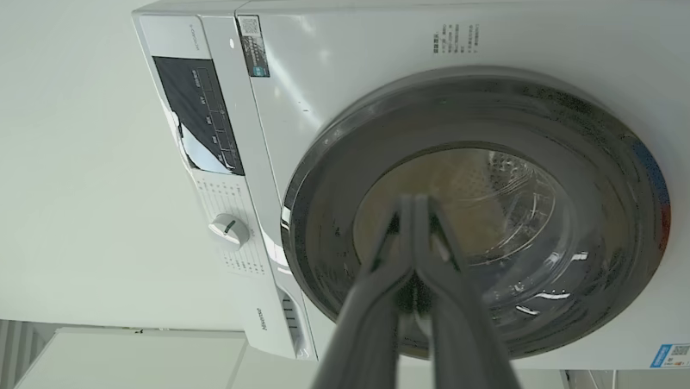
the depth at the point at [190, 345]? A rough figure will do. 1.7 metres
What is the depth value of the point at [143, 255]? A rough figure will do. 1.5 metres
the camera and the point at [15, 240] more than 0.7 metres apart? Yes
